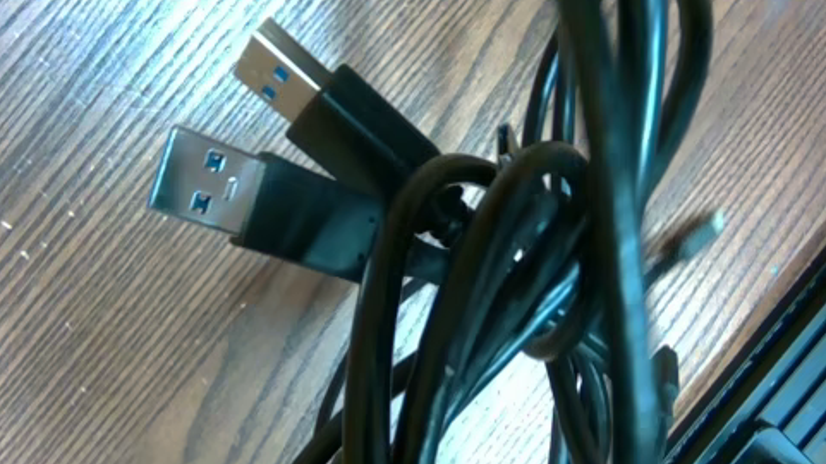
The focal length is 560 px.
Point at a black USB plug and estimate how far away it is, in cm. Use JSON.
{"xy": [349, 129], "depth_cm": 8.3}
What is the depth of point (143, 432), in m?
0.208
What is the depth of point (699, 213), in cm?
24.7
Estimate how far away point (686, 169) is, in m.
0.240
